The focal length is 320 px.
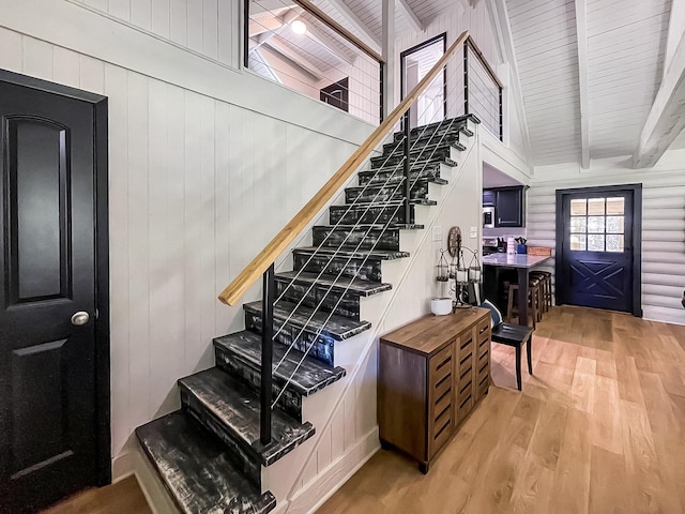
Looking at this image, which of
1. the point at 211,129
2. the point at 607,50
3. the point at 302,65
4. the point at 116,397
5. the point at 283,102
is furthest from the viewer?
the point at 302,65

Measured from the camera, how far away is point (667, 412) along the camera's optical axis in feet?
7.94

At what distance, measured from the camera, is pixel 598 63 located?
3.92 metres

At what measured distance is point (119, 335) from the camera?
5.94 ft

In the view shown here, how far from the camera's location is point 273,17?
468 centimetres

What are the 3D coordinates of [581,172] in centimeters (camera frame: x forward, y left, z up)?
(563, -417, 146)

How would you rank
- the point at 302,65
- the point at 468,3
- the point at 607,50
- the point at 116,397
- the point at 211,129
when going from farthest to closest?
the point at 302,65, the point at 468,3, the point at 607,50, the point at 211,129, the point at 116,397

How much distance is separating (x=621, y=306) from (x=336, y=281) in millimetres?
5686

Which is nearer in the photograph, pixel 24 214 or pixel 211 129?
pixel 24 214

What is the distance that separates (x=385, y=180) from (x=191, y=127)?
1745mm

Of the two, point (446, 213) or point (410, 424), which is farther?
point (446, 213)

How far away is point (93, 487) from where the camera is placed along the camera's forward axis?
1.74 meters

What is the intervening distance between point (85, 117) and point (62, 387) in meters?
1.38

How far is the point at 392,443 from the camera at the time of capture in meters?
2.01

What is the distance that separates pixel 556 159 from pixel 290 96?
5.27 m

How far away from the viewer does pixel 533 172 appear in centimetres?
611

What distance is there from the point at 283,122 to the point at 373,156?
1286 mm

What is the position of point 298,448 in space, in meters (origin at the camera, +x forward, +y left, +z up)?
(1.55, 0.21, -0.92)

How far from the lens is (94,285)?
1.71 m

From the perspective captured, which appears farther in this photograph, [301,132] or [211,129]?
[301,132]

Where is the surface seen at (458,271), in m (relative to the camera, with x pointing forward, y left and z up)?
(2.60, -0.93, -0.12)

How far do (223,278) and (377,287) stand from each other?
108cm

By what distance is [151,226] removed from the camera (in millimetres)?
1909
